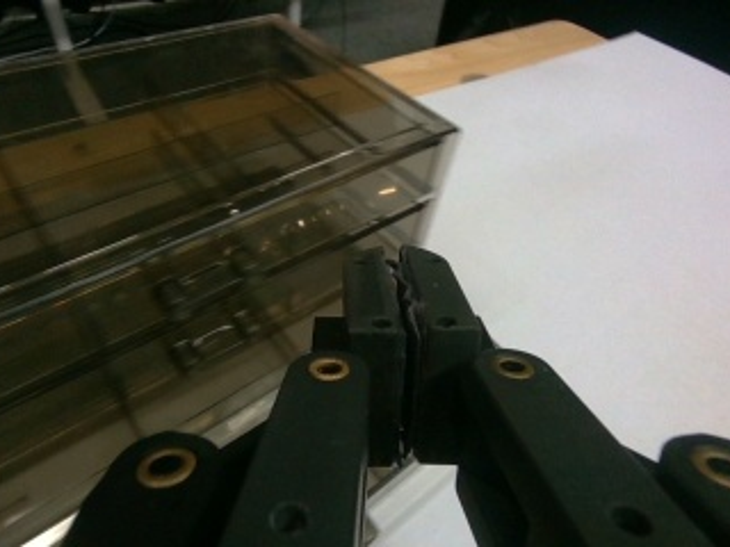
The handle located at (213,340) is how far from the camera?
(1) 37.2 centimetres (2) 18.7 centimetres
2
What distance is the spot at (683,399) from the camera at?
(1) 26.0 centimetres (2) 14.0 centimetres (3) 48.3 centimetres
1
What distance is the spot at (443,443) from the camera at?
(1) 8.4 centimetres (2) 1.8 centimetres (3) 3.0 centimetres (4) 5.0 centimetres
1
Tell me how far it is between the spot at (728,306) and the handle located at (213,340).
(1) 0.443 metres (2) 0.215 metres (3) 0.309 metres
3
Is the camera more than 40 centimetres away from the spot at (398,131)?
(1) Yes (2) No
2
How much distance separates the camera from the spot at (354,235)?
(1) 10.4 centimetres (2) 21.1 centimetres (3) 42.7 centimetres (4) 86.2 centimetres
2
